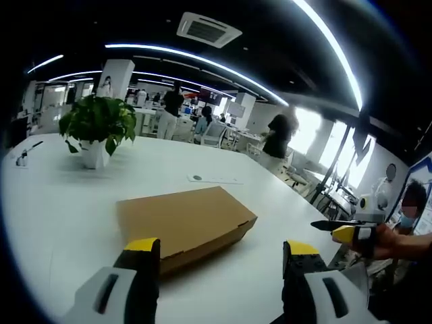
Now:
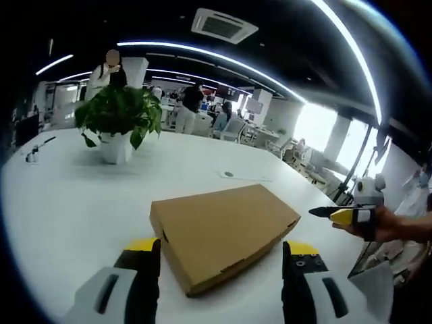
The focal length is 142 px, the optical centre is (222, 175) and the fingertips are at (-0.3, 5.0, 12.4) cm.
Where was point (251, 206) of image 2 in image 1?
[204, 206]
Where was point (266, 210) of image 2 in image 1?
[220, 211]
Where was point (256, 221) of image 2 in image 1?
[206, 219]
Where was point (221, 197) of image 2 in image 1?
[176, 198]
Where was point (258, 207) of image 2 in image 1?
[211, 207]
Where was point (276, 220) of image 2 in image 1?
[229, 220]
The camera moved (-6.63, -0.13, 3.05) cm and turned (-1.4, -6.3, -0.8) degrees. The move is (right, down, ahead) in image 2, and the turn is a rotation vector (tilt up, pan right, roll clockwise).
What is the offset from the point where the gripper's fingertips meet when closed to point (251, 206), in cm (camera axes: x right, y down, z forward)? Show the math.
Same point in image 1: (204, 206)
Lens distortion: small
Corrected for the turn = (204, 206) rotated by (1.4, 6.3, 0.8) degrees = (219, 202)
Parallax in x = 219 - 251 = -32 px
Pixels from centre = 219 - 222 = -3 px
Depth = (focal length * move right - pixels from centre * move ahead) / parallax = (142 * (-6.63) - (-3) * 3.05) / (-32) = (-941.46 - (-9.15)) / (-32) = -932.31 / (-32) = 29.1 cm
Right of the camera: about 6.1 cm
Down from the camera: about 6.4 cm
From the fingertips = (right, down, depth) - fingertips = (6.1, 6.4, 29.1) - (-0.3, 5.0, 12.4) = (6.4, 1.4, 16.7) cm
Would closing now pinch that exact spot? no
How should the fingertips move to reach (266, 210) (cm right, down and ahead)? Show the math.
Same point in image 1: (220, 211)
Lens distortion: too large to triangulate
Depth: about 28.9 cm
Right of the camera: about 9.6 cm
Down from the camera: about 7.5 cm
From the fingertips = (right, down, depth) - fingertips = (9.6, 7.5, 28.9) - (-0.3, 5.0, 12.4) = (9.9, 2.5, 16.5) cm
Would closing now pinch that exact spot? no
